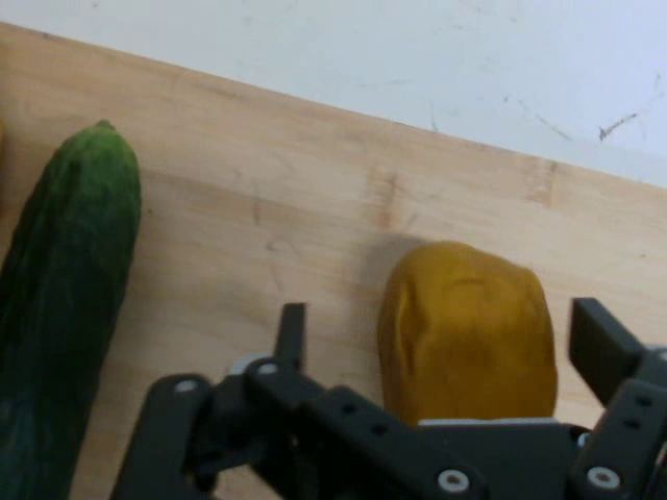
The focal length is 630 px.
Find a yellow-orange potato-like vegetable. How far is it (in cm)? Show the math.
Position in the image: (466, 332)
Edge pixels: (377, 336), (551, 325)
Size in the image = √((551 - 377)² + (336 - 325)²) = 174 px
Real size ≈ 6.0 cm
Distance = focal length · real size / size in the image = 630 · 6.0 / 174 = 21.7 cm
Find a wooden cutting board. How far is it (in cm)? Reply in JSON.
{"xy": [281, 198], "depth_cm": 24.7}
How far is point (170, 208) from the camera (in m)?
0.243
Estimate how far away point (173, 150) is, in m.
0.247
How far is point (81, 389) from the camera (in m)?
0.206
